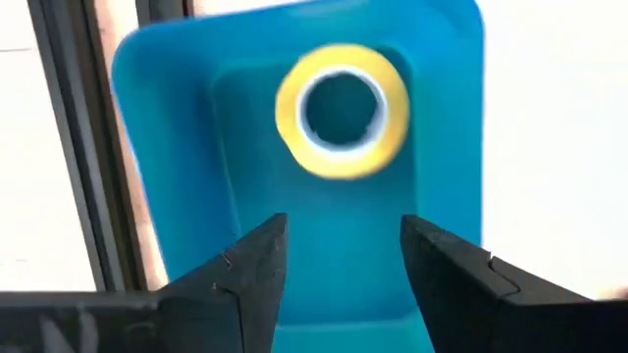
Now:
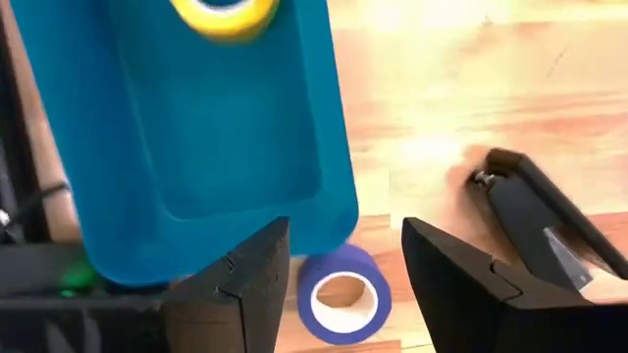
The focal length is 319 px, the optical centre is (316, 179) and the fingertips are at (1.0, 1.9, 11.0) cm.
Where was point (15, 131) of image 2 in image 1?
[128, 241]
